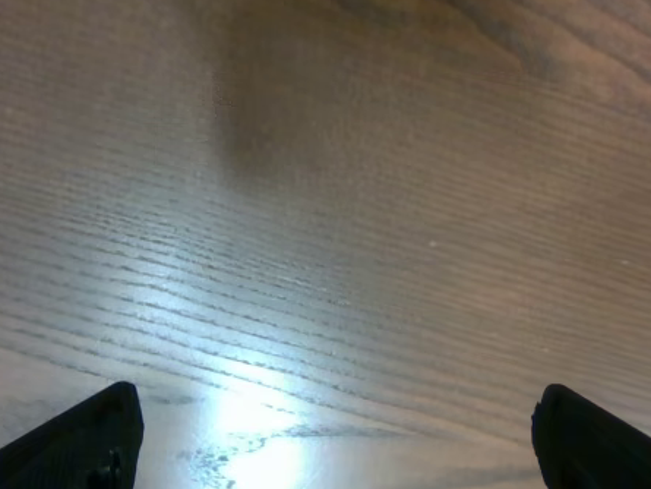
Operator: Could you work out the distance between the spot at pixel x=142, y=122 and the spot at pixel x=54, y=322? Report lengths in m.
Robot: ~0.094 metres
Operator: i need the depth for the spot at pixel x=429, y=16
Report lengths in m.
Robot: 0.192 metres.
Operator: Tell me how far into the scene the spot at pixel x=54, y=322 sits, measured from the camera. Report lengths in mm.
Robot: The spot at pixel x=54, y=322 sits about 205 millimetres away.
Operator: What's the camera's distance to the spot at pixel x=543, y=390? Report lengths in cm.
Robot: Its depth is about 24.5 centimetres.
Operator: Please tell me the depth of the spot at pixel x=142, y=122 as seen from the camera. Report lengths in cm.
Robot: 18.9 centimetres or so.
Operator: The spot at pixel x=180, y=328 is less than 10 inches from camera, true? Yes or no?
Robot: Yes.
